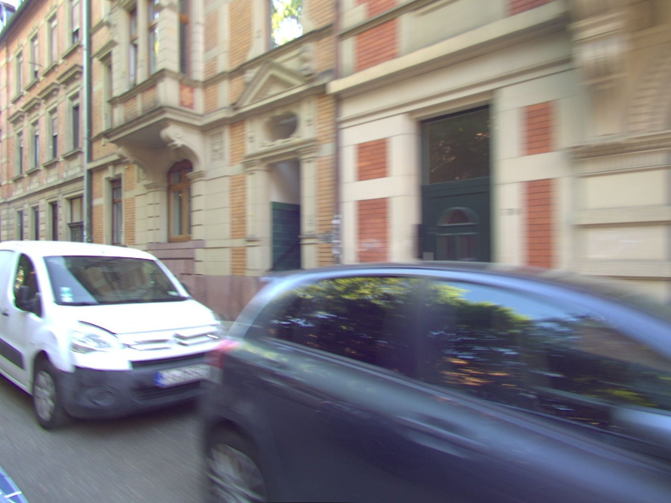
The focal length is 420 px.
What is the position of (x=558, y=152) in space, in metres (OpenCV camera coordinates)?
(2.64, -1.14, 5.12)

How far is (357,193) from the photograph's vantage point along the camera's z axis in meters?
6.87

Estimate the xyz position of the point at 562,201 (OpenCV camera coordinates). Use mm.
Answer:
(2652, -568, 5081)

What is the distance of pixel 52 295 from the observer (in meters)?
3.94

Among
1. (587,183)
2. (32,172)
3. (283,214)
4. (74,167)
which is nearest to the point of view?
(587,183)

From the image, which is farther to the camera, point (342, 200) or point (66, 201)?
point (66, 201)

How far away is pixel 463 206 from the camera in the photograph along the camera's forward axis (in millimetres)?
6034

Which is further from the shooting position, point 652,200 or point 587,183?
point 587,183

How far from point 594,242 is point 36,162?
2089 cm

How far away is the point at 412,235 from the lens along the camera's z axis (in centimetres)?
634

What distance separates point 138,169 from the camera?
11468 millimetres

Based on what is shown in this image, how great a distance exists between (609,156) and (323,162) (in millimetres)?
4201

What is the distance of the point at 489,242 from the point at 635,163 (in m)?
1.79

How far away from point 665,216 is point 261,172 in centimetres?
643

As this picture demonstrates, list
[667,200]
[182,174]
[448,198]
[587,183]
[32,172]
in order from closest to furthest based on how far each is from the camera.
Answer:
1. [667,200]
2. [587,183]
3. [448,198]
4. [182,174]
5. [32,172]

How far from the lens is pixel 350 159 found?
6946 millimetres

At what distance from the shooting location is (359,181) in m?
6.83

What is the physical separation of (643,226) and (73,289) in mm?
5963

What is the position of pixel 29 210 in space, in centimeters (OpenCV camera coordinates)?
(-1341, -176, 1756)

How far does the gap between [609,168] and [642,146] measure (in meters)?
0.34

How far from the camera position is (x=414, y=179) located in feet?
20.7

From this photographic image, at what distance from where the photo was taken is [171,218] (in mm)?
10848

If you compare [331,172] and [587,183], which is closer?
[587,183]
